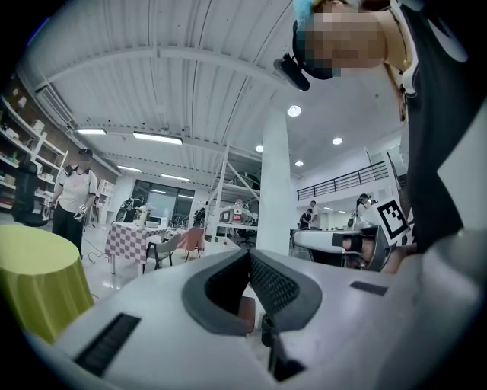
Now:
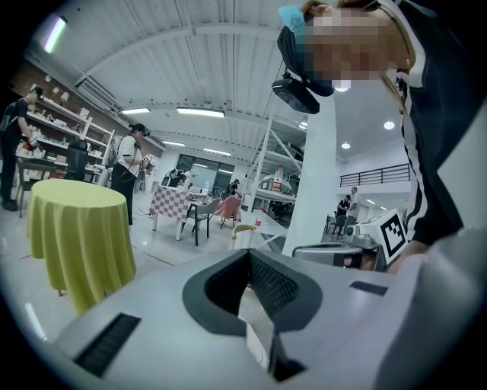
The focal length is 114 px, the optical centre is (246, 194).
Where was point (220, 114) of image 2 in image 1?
[177, 141]
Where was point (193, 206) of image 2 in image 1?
[152, 245]
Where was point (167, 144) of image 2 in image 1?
[123, 169]
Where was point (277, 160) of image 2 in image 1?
[235, 190]
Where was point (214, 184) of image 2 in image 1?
[174, 212]
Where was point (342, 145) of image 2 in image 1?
[296, 163]
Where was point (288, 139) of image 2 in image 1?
[244, 169]
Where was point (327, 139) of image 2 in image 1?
[281, 168]
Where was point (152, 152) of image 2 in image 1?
[106, 178]
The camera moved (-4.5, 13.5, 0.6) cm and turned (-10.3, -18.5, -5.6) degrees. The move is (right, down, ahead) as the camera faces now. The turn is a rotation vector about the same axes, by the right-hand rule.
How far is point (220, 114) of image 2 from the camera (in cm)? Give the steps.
In image 1: (177, 141)
Lens distortion: too large to triangulate
Depth: about 223.3 cm
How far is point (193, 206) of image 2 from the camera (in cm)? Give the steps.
In image 1: (152, 245)
Lens distortion: too large to triangulate
Depth: about 165.1 cm
